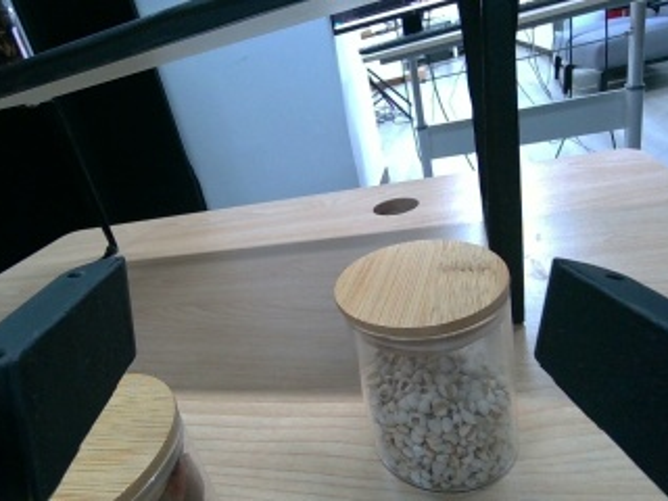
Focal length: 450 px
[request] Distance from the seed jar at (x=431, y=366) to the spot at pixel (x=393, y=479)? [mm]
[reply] 75 mm
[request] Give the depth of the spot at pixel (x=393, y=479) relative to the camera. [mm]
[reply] 207 mm
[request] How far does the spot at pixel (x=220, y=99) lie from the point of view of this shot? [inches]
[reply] 76.6 in
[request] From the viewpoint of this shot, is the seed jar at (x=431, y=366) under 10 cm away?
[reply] no
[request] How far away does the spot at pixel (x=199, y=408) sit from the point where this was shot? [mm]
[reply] 281 mm
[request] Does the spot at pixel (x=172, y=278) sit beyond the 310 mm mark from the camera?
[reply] yes
